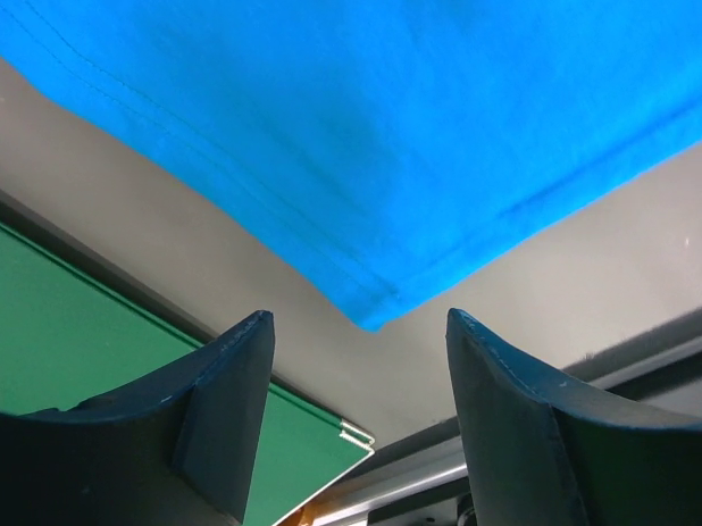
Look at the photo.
**Question:** Camera distance of the surface at (669,207)?
**Answer:** Roughly 0.147 m

**Question:** Camera distance of the surface at (224,397)?
**Answer:** Roughly 0.097 m

**Question:** Camera distance of the surface at (314,83)?
**Answer:** Roughly 0.136 m

